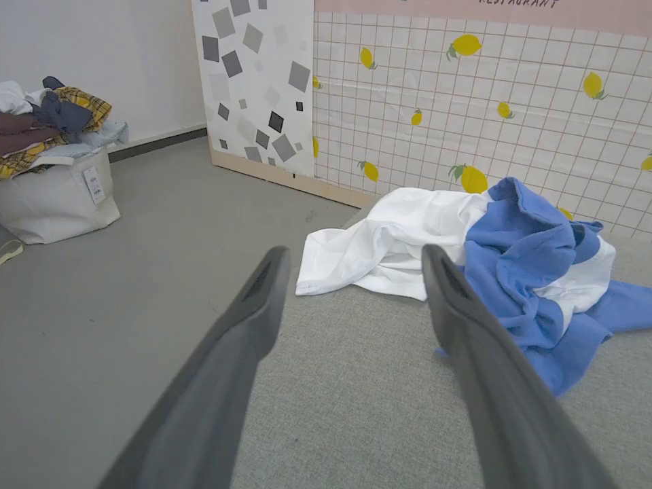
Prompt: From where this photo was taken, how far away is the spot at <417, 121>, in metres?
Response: The camera is 0.996 metres from the spot at <417, 121>.

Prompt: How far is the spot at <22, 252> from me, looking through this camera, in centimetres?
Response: The camera is 108.0 centimetres from the spot at <22, 252>.

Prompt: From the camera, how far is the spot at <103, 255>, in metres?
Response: It's roughly 1.065 metres from the lens.

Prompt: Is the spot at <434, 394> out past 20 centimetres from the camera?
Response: yes

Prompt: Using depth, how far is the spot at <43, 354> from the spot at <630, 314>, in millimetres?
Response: I get 1049 millimetres.

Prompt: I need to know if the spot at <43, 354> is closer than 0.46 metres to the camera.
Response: no

